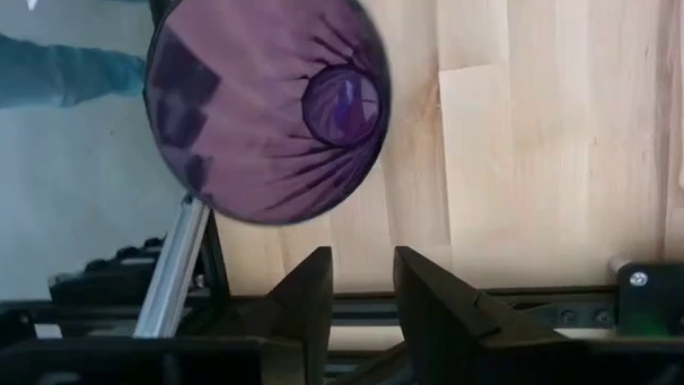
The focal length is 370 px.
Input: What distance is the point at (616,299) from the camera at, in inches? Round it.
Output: Looks like 10 in.
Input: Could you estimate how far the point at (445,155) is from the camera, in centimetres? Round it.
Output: About 27 cm.
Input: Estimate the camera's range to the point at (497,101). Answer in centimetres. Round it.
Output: That's 26 cm.
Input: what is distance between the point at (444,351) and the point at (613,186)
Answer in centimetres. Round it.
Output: ~25 cm
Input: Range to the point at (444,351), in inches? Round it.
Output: It's about 3 in away.
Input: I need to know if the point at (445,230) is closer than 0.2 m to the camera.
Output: no
